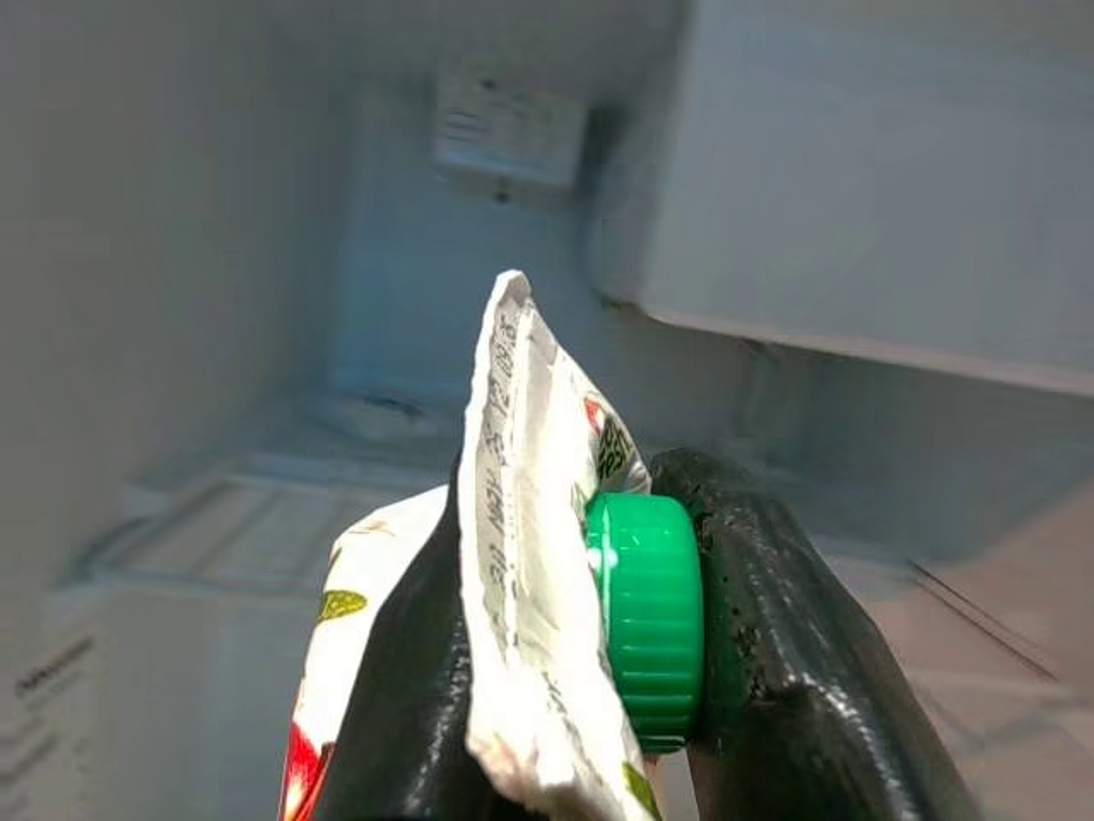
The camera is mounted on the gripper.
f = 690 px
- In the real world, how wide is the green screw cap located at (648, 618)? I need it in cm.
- Approximately 1.0 centimeters.
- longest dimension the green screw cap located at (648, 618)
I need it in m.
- Probably 0.027 meters.
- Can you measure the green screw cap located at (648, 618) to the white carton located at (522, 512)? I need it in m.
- It comes to 0.016 meters.
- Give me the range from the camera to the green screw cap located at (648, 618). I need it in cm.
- I'd estimate 6.8 centimeters.
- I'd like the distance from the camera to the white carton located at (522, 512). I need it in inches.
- Somewhere near 2.7 inches.
